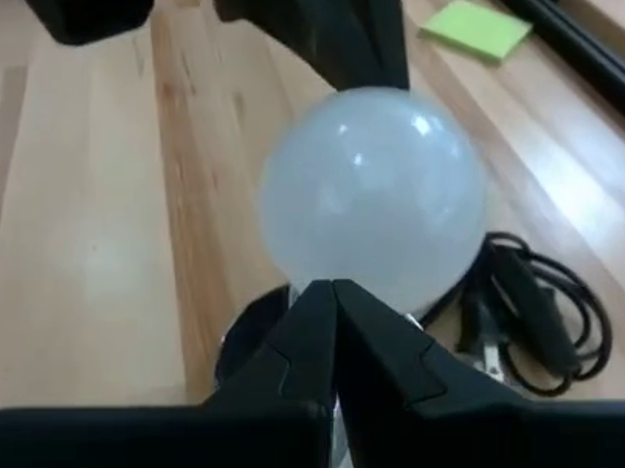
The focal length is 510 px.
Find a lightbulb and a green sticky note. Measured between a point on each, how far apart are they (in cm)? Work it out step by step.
Lightbulb: at (372, 177), depth ~ 12.6 cm
Green sticky note: at (470, 25), depth ~ 43.9 cm
Difference across the image ~ 20.5 cm
Depth difference = 43.9 - 12.6 = 31.3 cm
Total distance = sqrt(difference across the image**2 + depth difference**2) = sqrt(20.5**2 + 31.3**2) = 37.4 cm
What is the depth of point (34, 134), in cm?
32.5
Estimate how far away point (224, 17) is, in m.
0.197
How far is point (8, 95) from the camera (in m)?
0.350
